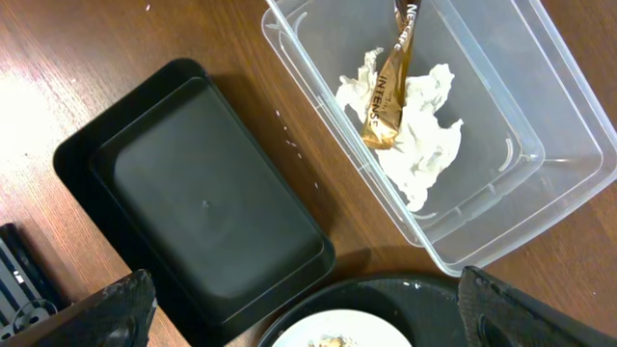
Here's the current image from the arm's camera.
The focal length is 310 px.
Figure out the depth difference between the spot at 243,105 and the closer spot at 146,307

Approximately 266 millimeters

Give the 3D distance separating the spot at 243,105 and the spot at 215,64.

Approximately 56 millimeters

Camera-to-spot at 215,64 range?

Approximately 353 millimeters

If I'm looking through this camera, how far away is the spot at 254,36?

Approximately 352 millimeters

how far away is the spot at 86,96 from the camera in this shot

Approximately 352 millimeters

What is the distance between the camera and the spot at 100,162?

Approximately 354 millimeters

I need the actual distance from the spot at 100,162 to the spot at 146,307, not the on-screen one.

Approximately 330 millimeters

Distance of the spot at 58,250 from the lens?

Approximately 361 millimeters

